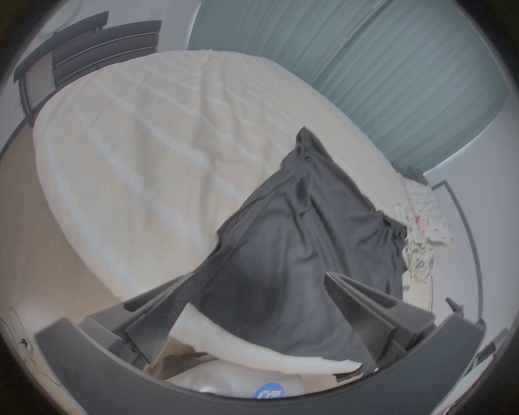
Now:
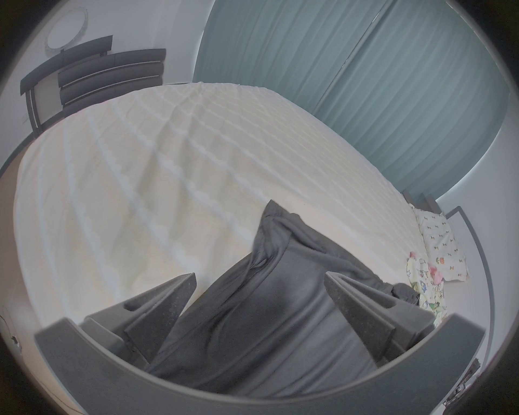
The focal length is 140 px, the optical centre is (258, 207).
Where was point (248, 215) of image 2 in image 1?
[279, 139]
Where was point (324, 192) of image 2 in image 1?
[325, 139]
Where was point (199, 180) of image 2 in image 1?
[242, 114]
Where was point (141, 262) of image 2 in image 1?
[215, 153]
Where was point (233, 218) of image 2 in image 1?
[271, 138]
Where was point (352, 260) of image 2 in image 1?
[350, 183]
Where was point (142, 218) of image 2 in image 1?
[209, 129]
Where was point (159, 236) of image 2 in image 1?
[225, 140]
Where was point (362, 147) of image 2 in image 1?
[356, 119]
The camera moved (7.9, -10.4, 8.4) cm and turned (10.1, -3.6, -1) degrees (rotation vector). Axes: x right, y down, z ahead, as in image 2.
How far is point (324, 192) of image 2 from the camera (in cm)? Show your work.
In image 1: (325, 139)
Lens distortion: too large to triangulate
Estimated depth ≈ 32.7 cm
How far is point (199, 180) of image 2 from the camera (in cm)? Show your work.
In image 1: (242, 114)
Lens distortion: too large to triangulate
Estimated depth ≈ 20.7 cm
